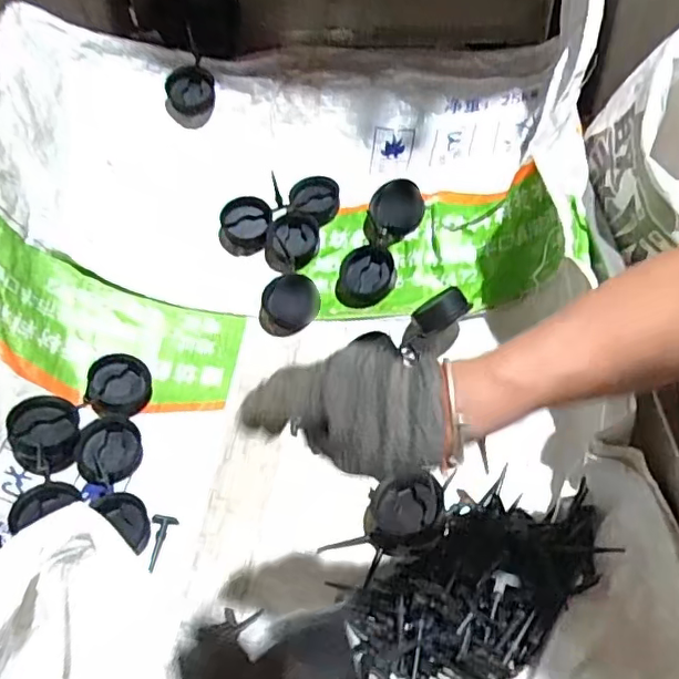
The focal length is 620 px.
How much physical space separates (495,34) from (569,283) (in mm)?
462

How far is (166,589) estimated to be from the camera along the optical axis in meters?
0.63

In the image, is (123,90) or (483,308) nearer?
(483,308)

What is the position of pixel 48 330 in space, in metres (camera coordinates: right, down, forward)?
(-0.364, -0.011, 0.773)

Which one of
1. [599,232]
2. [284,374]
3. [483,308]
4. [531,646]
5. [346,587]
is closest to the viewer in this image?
[284,374]

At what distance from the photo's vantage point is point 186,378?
80.0 centimetres

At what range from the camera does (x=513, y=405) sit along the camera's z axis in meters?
0.34

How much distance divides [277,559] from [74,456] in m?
0.27

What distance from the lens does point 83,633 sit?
0.59m

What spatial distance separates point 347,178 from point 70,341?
1.485ft

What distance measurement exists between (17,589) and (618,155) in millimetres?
687

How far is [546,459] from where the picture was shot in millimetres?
647

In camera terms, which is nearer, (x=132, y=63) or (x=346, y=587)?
(x=346, y=587)

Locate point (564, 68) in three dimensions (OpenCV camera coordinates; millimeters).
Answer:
(277, -335, 774)

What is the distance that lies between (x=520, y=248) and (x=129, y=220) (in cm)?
53.2

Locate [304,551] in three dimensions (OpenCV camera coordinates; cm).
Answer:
(-3.7, 22.0, 64.0)

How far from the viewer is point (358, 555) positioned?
0.64 metres

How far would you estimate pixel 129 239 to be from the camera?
857 millimetres

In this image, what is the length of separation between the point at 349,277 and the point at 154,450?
331mm

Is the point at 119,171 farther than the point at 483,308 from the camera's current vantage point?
Yes

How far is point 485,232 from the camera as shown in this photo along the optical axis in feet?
2.67

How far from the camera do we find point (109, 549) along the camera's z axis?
645mm

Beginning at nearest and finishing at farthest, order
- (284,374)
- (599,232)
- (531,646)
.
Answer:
(284,374) → (531,646) → (599,232)
